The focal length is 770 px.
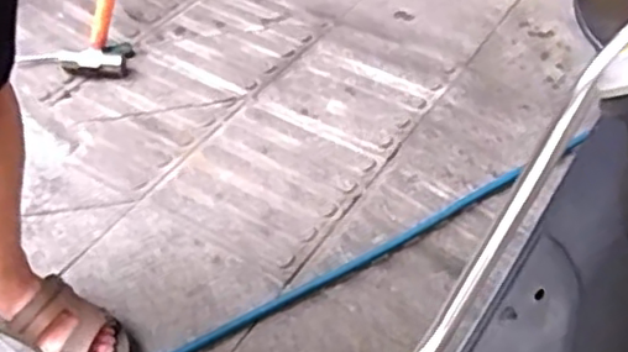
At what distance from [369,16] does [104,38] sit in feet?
1.720

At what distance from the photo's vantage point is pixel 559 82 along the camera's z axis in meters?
1.425

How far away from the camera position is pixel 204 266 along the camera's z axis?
1166 mm

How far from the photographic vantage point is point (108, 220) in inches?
48.70

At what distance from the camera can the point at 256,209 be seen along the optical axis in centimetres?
122.8

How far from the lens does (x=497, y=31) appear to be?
1482mm

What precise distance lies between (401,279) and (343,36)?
0.577 meters

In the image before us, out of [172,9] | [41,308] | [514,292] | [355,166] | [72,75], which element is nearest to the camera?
[514,292]

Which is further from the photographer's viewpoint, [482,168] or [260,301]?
[482,168]

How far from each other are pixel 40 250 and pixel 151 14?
1.972ft

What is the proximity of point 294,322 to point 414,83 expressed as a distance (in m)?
0.527

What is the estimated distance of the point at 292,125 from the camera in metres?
1.342

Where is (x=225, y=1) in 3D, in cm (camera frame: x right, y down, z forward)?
(-18.4, -36.4, 160.4)

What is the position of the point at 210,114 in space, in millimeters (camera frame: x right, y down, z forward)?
(-183, -110, 1371)

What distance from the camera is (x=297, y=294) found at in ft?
3.735

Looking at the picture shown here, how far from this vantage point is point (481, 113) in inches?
53.80

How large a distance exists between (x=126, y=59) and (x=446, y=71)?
604 millimetres

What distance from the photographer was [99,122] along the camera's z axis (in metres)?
1.367

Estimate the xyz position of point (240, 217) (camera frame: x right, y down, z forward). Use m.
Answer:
(-0.115, 0.066, 1.215)

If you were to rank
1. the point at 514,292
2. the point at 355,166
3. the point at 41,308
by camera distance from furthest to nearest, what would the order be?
1. the point at 355,166
2. the point at 41,308
3. the point at 514,292

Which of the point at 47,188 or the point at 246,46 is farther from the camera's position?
the point at 246,46

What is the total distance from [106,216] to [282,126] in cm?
32.9

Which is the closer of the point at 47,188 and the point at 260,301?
the point at 260,301
